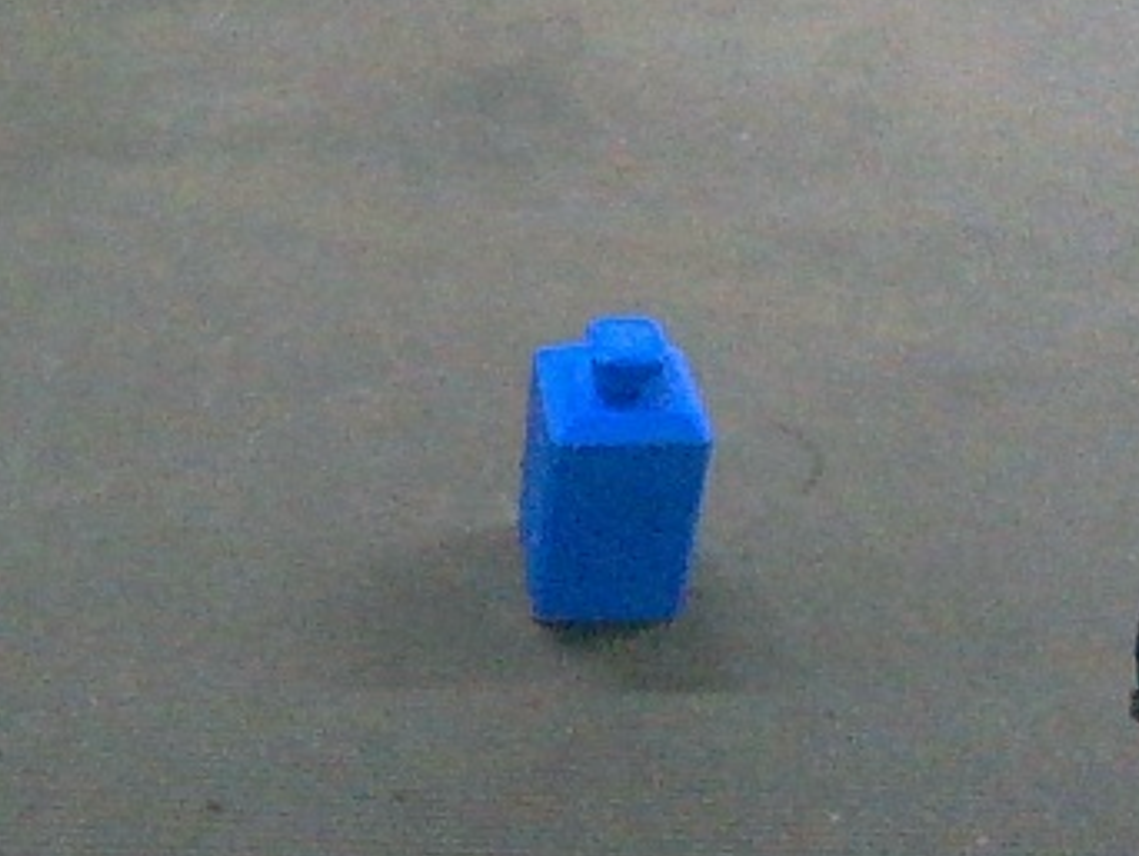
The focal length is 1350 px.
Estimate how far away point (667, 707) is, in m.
0.377
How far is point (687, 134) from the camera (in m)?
0.723
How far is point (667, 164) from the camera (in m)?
0.687
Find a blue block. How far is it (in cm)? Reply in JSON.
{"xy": [617, 431], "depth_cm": 36.7}
